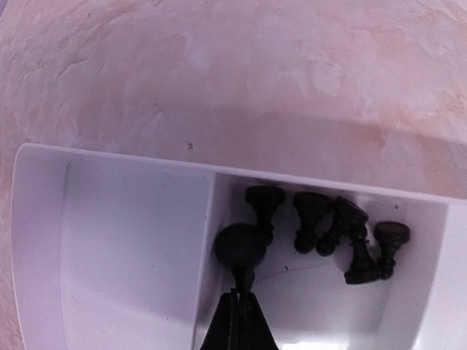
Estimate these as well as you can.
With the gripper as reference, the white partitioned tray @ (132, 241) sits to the left.
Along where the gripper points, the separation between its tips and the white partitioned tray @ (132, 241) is 3.1 centimeters.
